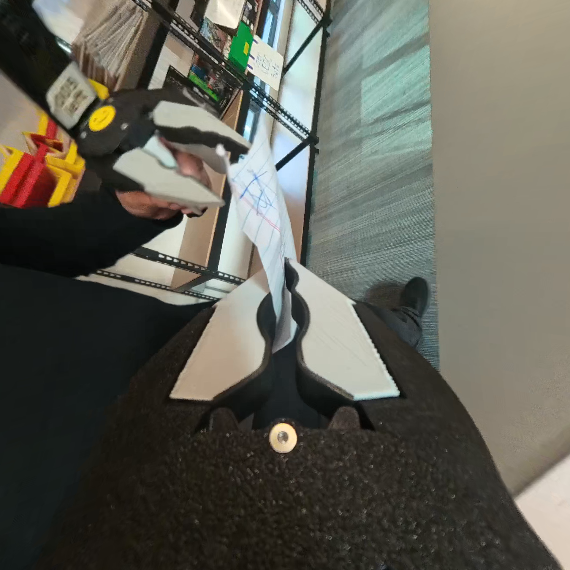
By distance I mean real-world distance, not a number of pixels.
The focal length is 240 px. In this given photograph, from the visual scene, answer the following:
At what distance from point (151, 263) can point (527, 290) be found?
174.4cm

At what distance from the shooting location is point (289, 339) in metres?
0.133

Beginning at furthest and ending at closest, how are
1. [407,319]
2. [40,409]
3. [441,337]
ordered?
1. [407,319]
2. [441,337]
3. [40,409]

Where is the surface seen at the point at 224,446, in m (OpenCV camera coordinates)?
(-0.013, 0.034, 0.050)

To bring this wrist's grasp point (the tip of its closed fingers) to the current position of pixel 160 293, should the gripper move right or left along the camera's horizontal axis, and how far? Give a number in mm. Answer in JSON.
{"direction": "left", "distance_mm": 820}

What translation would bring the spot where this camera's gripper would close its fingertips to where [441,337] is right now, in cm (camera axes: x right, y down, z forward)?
(15.4, 6.6, 8.3)

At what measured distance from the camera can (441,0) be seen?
0.339m

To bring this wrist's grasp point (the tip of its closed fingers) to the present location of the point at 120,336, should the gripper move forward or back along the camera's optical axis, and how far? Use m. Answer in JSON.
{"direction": "forward", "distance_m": 0.069}

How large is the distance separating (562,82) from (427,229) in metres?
0.901

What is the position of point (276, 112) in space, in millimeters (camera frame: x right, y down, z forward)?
(-59, -1204, 1668)

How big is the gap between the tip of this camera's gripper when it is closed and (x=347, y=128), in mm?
1859

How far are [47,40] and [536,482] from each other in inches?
18.11

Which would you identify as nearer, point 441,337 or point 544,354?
point 544,354

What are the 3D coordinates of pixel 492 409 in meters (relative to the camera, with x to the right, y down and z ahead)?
(0.169, 0.101, 0.194)

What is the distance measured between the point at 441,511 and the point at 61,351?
0.257m

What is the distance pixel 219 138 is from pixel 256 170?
0.382 ft

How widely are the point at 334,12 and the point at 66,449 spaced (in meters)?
3.361

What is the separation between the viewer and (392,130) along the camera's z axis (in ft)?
4.328

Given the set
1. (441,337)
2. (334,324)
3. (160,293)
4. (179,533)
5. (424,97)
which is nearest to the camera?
(179,533)

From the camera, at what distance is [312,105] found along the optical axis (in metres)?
1.906

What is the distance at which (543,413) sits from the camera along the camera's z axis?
173 mm

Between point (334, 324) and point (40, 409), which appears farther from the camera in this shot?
point (40, 409)

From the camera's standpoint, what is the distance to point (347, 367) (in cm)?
7.2

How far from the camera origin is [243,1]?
63.65 inches

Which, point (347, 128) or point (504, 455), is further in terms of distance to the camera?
point (347, 128)

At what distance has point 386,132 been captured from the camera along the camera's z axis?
1352 mm

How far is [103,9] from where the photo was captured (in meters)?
1.601
